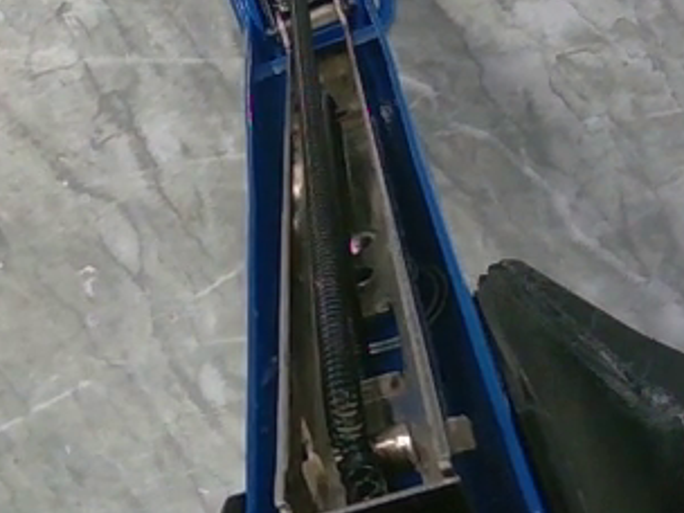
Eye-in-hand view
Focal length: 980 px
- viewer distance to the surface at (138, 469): 23 centimetres
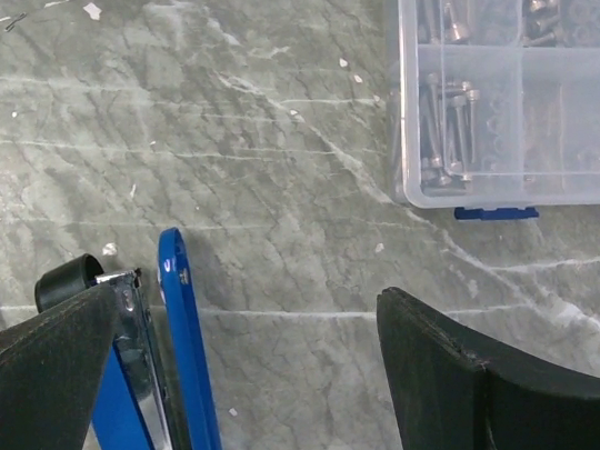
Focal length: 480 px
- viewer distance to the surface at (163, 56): 23 centimetres
